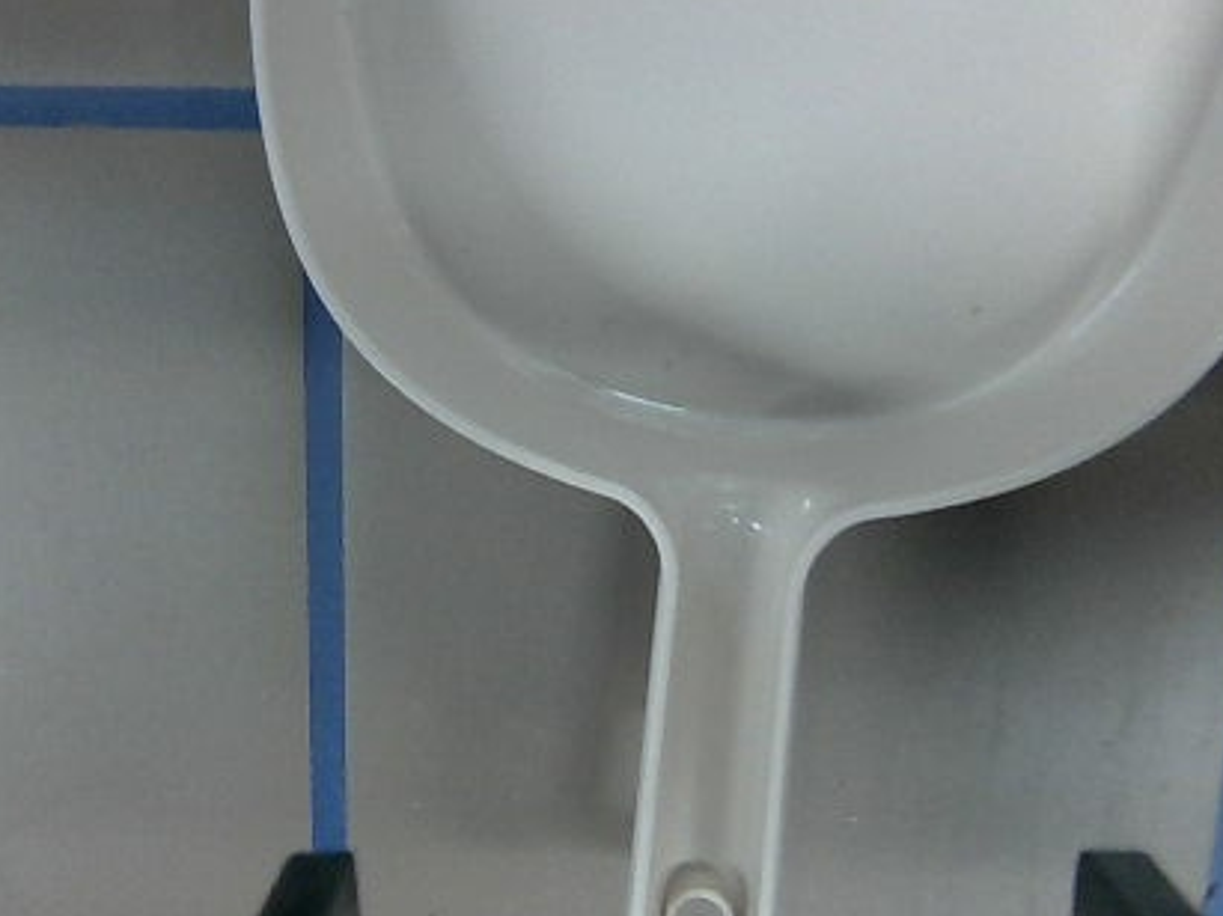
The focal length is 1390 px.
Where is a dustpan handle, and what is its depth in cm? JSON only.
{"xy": [709, 813], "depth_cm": 28.0}
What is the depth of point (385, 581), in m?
0.360
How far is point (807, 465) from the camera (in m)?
0.308
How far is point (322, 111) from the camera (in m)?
0.326
